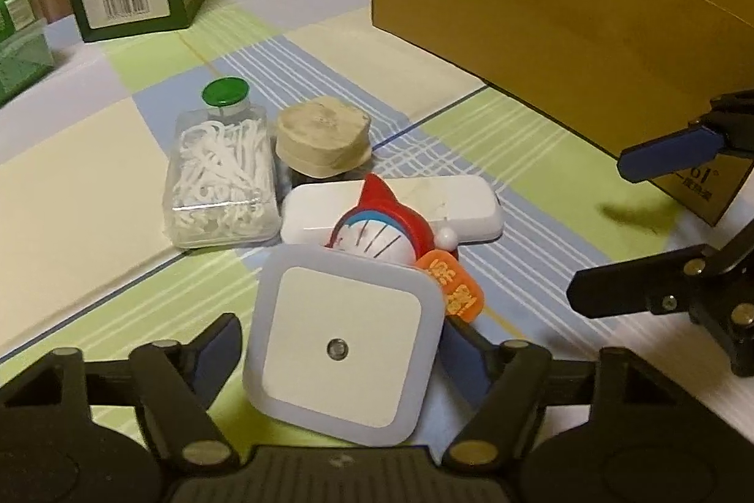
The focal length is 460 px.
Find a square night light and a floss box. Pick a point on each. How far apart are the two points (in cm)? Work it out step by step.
Square night light: at (344, 348), depth ~ 14.9 cm
Floss box: at (222, 183), depth ~ 22.4 cm
Gap in the image plane ~ 8.5 cm
Depth gap = 22.4 - 14.9 = 7.5 cm
Straight-line distance = sqrt(gap in the image plane**2 + depth gap**2) = sqrt(8.5**2 + 7.5**2) = 11.3 cm
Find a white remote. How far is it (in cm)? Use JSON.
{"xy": [451, 201], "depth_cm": 22.7}
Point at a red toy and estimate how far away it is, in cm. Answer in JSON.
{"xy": [384, 238], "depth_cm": 17.8}
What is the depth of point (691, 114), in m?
0.208
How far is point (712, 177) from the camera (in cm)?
21.4
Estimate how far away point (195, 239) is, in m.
0.219
